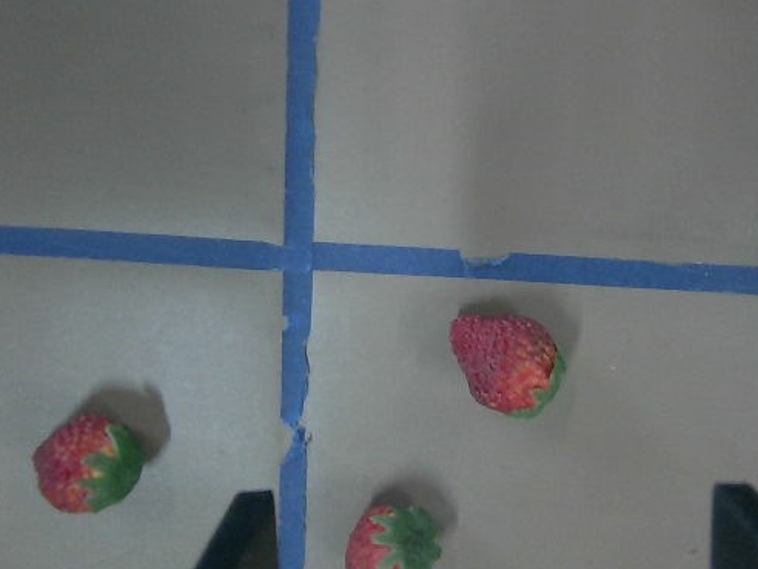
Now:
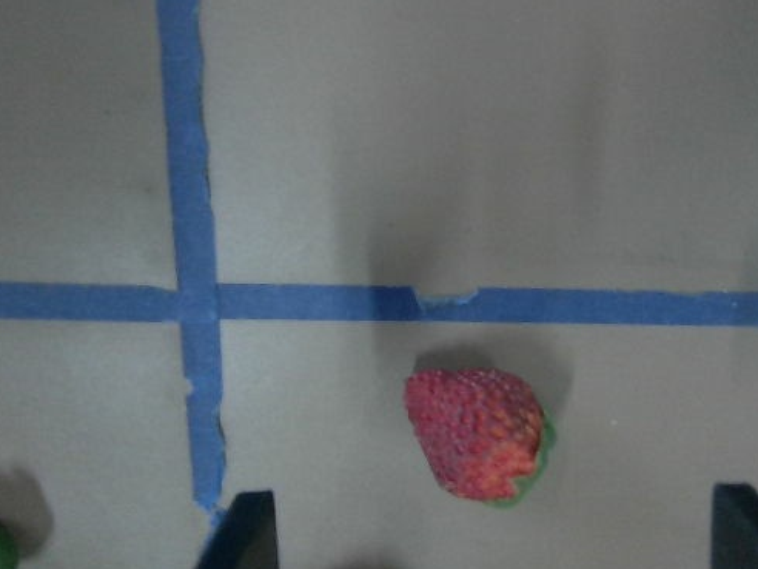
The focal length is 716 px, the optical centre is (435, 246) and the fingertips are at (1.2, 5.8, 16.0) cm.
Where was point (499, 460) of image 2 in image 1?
[522, 375]
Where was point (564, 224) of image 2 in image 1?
[576, 206]
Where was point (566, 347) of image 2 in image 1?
[575, 303]
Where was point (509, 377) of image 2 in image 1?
[531, 320]
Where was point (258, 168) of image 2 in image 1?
[350, 156]
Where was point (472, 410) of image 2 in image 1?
[502, 339]
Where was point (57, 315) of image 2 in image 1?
[191, 262]
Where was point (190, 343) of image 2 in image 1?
[289, 288]
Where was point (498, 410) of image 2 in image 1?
[522, 339]
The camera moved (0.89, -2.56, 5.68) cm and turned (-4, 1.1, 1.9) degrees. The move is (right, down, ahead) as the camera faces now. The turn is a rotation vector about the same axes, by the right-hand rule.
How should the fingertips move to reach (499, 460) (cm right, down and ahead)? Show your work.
In image 1: (522, 375)
Lens distortion: small
Without the rotation = (522, 375) rotated by (4, -1.1, -1.9) degrees = (511, 321)
Disparity in y = 321 − 460 = -139 px
Pixels from centre = 321 − 246 = 75 px
Depth = (focal length × move down − pixels from centre × move ahead) / disparity = (716 × (-2.56) − 75 × 5.68) / (-139) = (-1832.96 − 426) / (-139) = -2258.96 / (-139) = 16.3 cm
Right of the camera = (x − centre x) × depth / focal length = (499 − 435) × 16.3 / 716 = 1.5 cm
Down from the camera = (y − centre y) × depth / focal length = (460 − 246) × 16.3 / 716 = 4.9 cm
From the fingertips = (right, down, depth) − fingertips = (1.5, 4.9, 16.3) − (1.2, 5.8, 16.0) = (0.3, -0.9, 0.3) cm
Would the fingertips close on that exact spot? yes
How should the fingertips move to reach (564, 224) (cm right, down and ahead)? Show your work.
In image 1: (576, 206)
Lens distortion: small
Without the rotation = (576, 206) rotated by (4, -1.1, -1.9) degrees = (560, 151)
Disparity in y = 151 − 224 = -73 px
Pixels from centre = 151 − 246 = -95 px
Depth = (focal length × move down − pixels from centre × move ahead) / disparity = (716 × (-2.56) − (-95) × 5.68) / (-73) = (-1832.96 − (-539.6)) / (-73) = -1293.36 / (-73) = 17.7 cm
Right of the camera = (x − centre x) × depth / focal length = (564 − 435) × 17.7 / 716 = 3.2 cm
Down from the camera = (y − centre y) × depth / focal length = (224 − 246) × 17.7 / 716 = -0.5 cm
From the fingertips = (right, down, depth) − fingertips = (3.2, -0.5, 17.7) − (1.2, 5.8, 16.0) = (2.0, -6.3, 1.7) cm
Would the fingertips close on that exact spot? no
